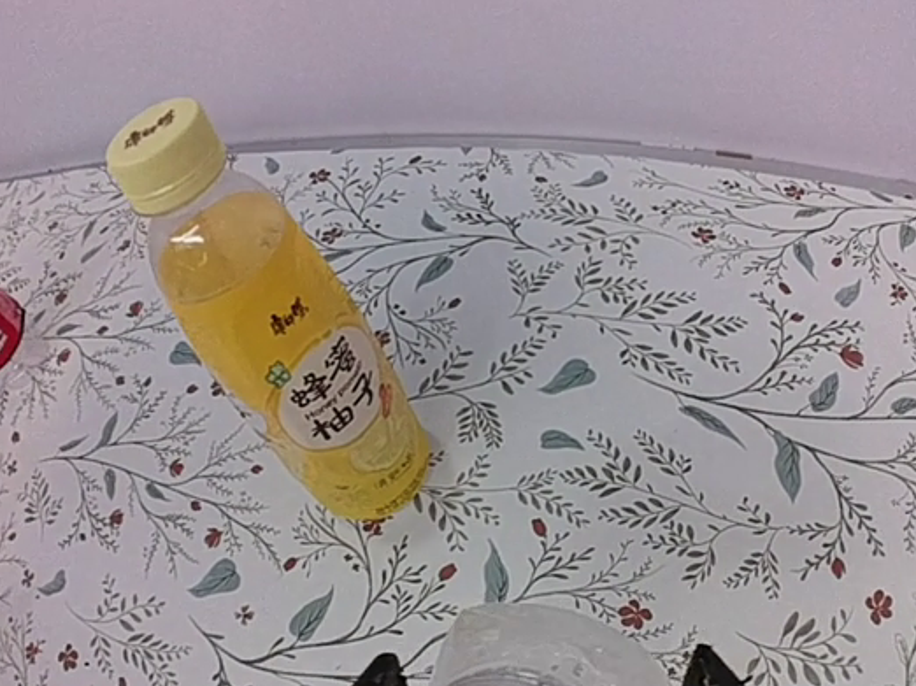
### Which way should the labelled bottle @ (262, 306) be pushed to move it toward the middle of the photo, left or right?
[A] left [B] right
[B] right

### Were the yellow cap @ (165, 157) moved across to the gripper's other side, would it appear right of the gripper in the image?
[A] yes [B] no
[A] yes

### Sorting the image centre and the yellow cap @ (165, 157) by x ascending, which comes first, the object or the centre?
[A] the centre [B] the object
[B] the object

### If a tag for the gripper must sit beside it facing the labelled bottle @ (262, 306), should it go on the gripper's left or right side?
[A] right [B] left
[B] left

